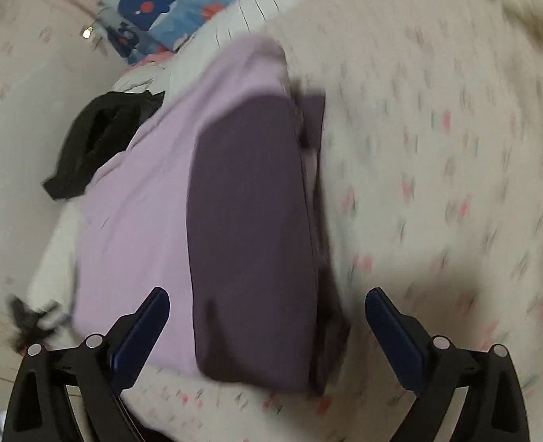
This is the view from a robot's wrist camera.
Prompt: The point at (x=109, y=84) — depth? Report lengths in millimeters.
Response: 1038 mm

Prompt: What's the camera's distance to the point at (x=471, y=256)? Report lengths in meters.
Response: 0.121 m

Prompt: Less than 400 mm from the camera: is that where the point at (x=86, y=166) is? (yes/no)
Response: No

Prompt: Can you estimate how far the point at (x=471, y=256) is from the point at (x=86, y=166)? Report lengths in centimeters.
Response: 89.4 cm

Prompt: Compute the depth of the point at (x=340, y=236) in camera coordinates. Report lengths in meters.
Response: 0.185 m

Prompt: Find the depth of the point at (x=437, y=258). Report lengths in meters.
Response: 0.136 m

